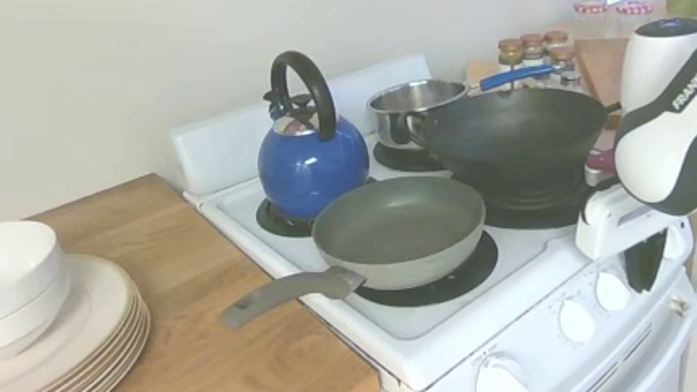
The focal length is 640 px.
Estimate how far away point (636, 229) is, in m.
0.711
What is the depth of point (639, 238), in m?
0.723
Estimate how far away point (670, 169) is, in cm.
52.4
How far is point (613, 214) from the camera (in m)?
0.679
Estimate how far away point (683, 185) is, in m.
0.523
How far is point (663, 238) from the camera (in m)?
0.761
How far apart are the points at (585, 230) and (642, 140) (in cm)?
18.7
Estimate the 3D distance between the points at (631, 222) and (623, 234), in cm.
1.5
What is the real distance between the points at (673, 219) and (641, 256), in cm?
5.8
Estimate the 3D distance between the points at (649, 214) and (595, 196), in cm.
8.3
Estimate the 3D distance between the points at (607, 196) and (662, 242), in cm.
13.6
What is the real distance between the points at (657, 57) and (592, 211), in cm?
17.9
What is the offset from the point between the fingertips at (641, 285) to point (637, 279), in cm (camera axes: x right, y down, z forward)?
-1.0, -1.3, -1.8
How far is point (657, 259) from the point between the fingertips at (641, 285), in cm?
4.8
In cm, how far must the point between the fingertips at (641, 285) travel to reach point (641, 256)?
6.8
